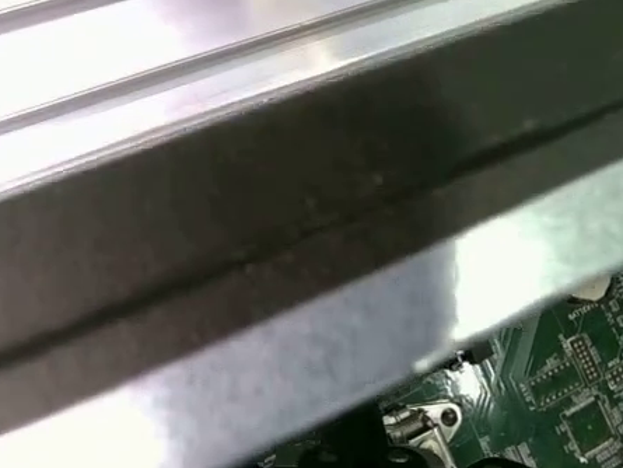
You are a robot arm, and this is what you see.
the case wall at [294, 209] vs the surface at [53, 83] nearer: case wall at [294, 209]
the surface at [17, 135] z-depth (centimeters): 19.5
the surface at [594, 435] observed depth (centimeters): 19.4
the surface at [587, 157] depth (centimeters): 3.7
